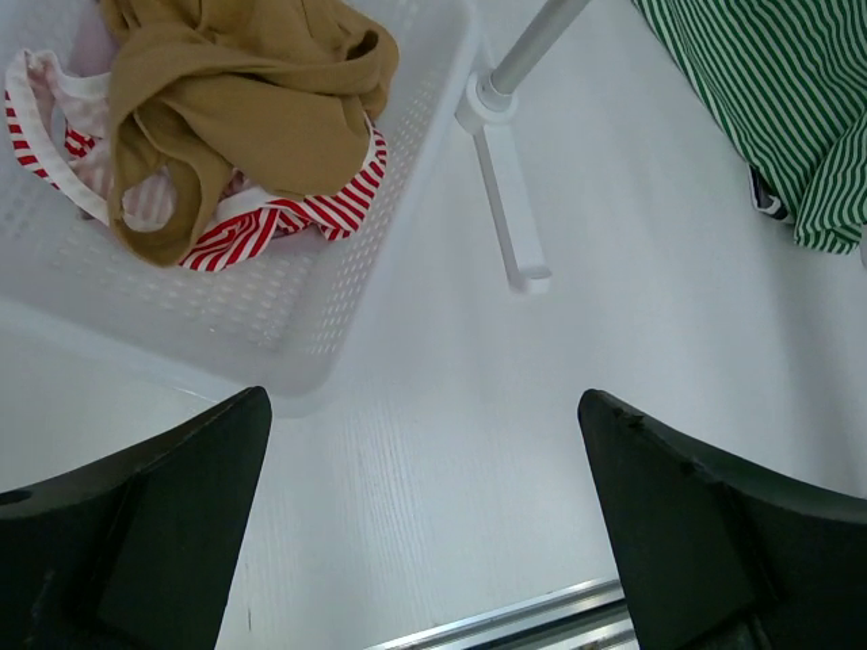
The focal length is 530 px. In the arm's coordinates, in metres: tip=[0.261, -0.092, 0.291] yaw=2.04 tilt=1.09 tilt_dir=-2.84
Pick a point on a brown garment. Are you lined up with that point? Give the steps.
Brown garment: pixel (258, 87)
Where the gripper would land if lowered straight down: (320, 419)
Error right in the picture ≈ -0.062 m
Error up in the picture ≈ 0.188 m
Picture right, in the arm's axes = (cos(yaw), sin(yaw)) = (cos(2.04), sin(2.04)) = (-0.452, 0.892)
Picture up, in the arm's axes = (-sin(yaw), cos(yaw)) = (-0.892, -0.452)
Move = error right × picture right + error up × picture up = -0.062 × (-0.452, 0.892) + 0.188 × (-0.892, -0.452) = (-0.140, -0.140) m
Target = tip + move = (0.261, -0.092) + (-0.140, -0.140) = (0.121, -0.232) m
Distance to move = √((-0.140)² + (-0.140)²) = 0.198 m
Lined up (within 0.02 m)? 0.198 ≥ 0.02, so no
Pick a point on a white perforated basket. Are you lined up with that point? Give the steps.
White perforated basket: pixel (268, 321)
Where the gripper would land if lowered straight down: (320, 419)
Error right in the picture ≈ -0.044 m
Error up in the picture ≈ 0.074 m
Picture right, in the arm's axes = (cos(yaw), sin(yaw)) = (cos(2.04), sin(2.04)) = (-0.452, 0.892)
Picture up, in the arm's axes = (-sin(yaw), cos(yaw)) = (-0.892, -0.452)
Move = error right × picture right + error up × picture up = -0.044 × (-0.452, 0.892) + 0.074 × (-0.892, -0.452) = (-0.046, -0.073) m
Target = tip + move = (0.261, -0.092) + (-0.046, -0.073) = (0.215, -0.165) m
Distance to move = √((-0.046)² + (-0.073)²) = 0.086 m
Lined up (within 0.02 m)? 0.086 ≥ 0.02, so no
